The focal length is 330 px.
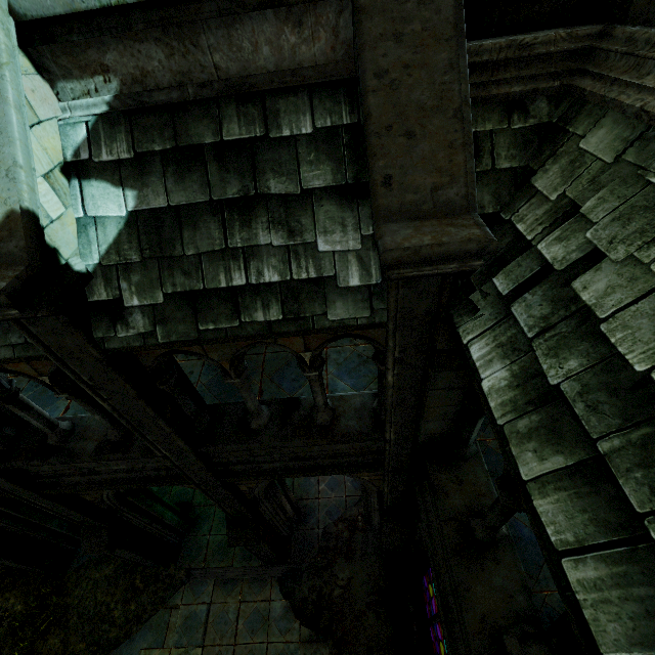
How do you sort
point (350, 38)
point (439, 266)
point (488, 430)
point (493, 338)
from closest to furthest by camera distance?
point (439, 266) < point (493, 338) < point (350, 38) < point (488, 430)

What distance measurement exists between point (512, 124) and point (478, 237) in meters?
1.50

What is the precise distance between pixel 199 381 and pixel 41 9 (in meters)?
5.71

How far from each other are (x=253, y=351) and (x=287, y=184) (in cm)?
498

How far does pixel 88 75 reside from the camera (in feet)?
9.34

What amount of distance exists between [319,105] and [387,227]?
1.44 m

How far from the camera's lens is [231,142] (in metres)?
2.87

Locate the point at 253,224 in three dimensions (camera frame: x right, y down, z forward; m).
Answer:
(-0.66, -0.92, 2.93)

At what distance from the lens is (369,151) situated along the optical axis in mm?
2236

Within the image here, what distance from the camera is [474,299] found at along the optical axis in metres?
2.69

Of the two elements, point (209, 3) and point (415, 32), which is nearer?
point (415, 32)

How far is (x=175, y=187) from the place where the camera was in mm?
2936

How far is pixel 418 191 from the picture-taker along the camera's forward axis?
7.32ft

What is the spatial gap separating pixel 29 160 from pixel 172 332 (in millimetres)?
1630

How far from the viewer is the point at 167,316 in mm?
3061

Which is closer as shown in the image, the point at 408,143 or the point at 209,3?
the point at 408,143

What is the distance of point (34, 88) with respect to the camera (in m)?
2.74

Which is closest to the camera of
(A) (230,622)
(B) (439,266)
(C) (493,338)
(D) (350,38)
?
(B) (439,266)

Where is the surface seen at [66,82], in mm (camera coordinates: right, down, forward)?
(-2297, -2153, 2877)

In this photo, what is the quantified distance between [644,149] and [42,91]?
4.55 m

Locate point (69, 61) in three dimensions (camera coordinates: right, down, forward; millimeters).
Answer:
(-2193, -2254, 2779)

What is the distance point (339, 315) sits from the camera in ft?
9.73

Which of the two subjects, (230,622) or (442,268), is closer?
(442,268)
